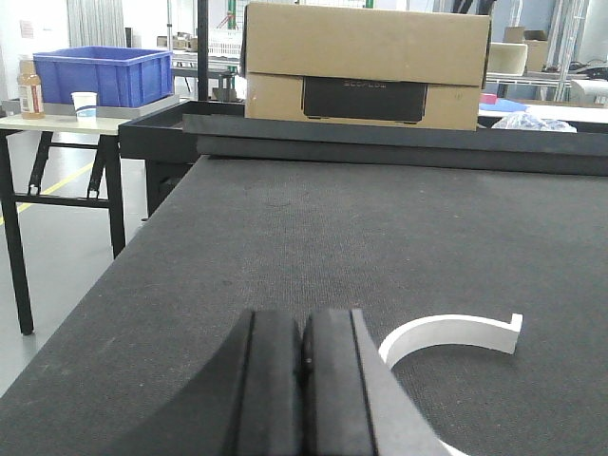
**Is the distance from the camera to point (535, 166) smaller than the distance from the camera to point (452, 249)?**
No.

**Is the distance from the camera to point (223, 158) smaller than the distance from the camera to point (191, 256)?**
No.

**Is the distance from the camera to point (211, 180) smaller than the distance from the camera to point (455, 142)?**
Yes.

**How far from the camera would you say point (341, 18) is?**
Roughly 87.0 centimetres.

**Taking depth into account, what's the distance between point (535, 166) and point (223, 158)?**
Roughly 61.3 centimetres.

